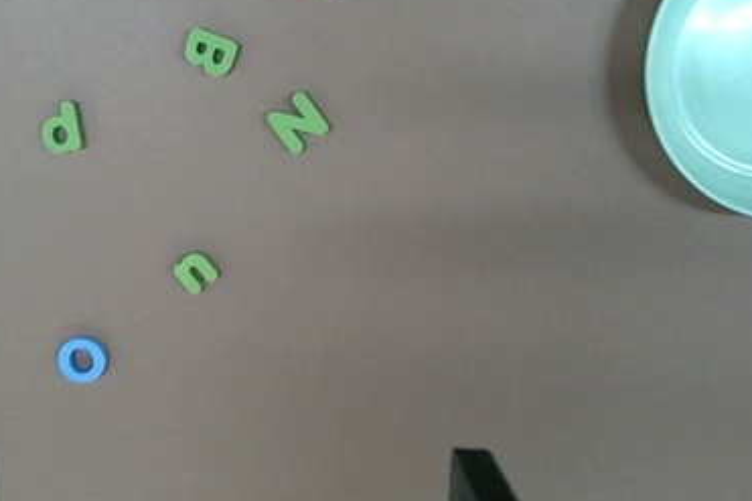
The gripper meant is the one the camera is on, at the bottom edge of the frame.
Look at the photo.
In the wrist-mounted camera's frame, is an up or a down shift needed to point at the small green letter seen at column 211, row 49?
up
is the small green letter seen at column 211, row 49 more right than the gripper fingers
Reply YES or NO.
NO
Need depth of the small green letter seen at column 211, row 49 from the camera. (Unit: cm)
49.7
